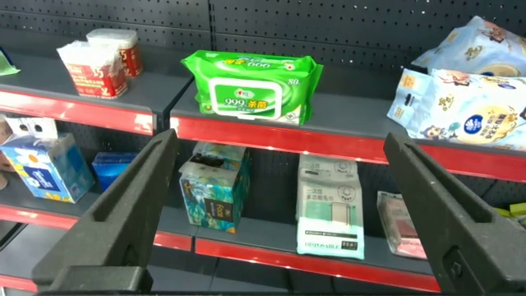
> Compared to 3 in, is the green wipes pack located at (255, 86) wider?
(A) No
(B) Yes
(B)
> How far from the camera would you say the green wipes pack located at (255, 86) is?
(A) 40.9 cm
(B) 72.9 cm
(A)
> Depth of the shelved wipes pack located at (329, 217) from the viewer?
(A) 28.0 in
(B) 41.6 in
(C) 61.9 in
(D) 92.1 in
(A)
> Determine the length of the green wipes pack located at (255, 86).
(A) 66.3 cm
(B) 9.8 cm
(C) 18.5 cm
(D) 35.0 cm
(C)
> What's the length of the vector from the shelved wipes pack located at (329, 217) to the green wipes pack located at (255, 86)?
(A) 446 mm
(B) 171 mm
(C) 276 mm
(A)
